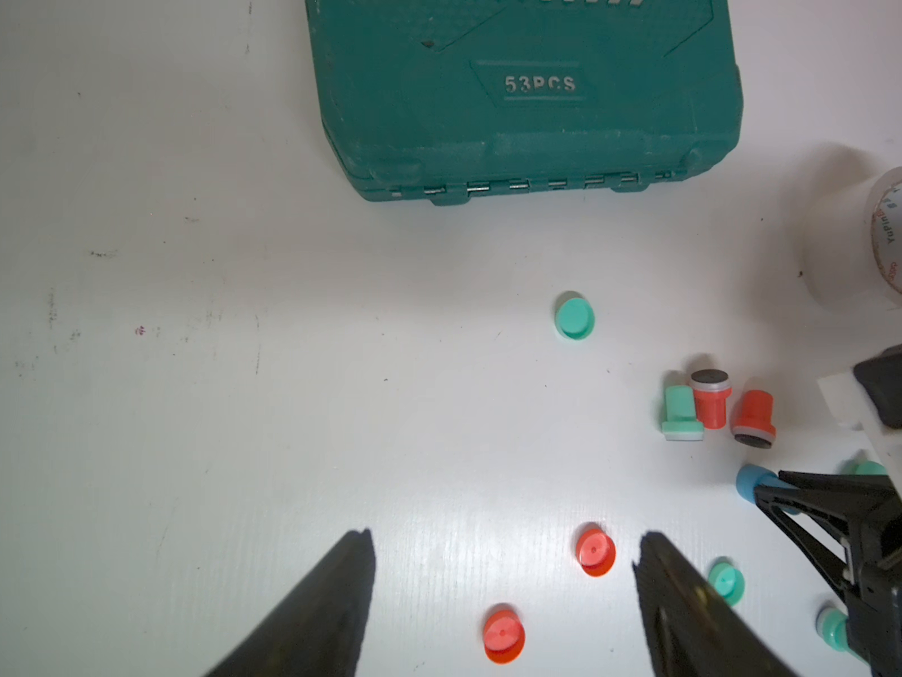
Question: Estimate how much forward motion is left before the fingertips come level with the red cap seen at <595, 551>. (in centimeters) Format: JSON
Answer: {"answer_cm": 10.5}

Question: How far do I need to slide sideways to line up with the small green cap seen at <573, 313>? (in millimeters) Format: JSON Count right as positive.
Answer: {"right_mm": 45}

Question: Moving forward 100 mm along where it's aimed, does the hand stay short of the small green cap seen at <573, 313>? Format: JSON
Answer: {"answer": true}

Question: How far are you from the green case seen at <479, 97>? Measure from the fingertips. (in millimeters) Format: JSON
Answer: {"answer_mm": 192}

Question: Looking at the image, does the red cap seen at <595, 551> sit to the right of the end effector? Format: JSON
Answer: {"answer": true}

